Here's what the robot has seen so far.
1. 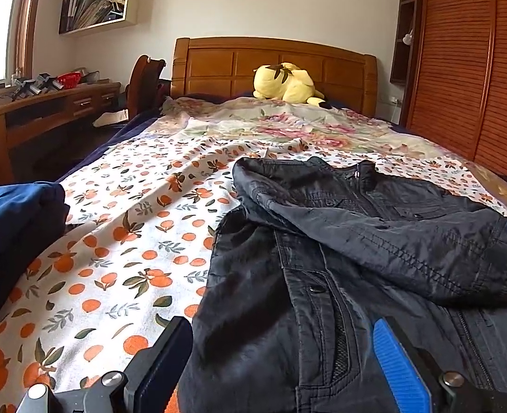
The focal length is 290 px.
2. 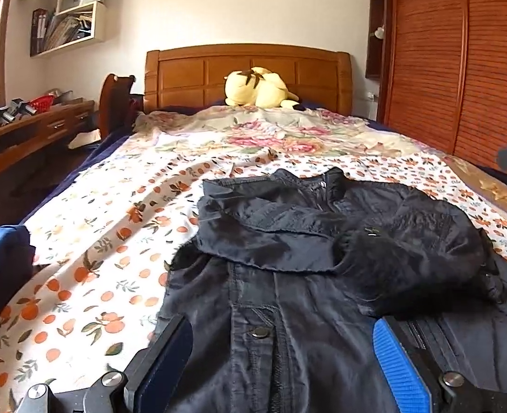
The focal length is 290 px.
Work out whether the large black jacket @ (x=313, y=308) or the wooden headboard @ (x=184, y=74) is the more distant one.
the wooden headboard

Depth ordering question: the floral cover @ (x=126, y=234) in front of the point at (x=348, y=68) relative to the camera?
yes

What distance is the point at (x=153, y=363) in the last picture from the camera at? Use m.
0.08m

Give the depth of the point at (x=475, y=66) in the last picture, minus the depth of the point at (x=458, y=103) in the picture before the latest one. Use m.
-0.30m

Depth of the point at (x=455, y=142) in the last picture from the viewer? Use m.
1.06m

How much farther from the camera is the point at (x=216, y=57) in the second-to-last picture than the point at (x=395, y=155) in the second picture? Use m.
0.85m

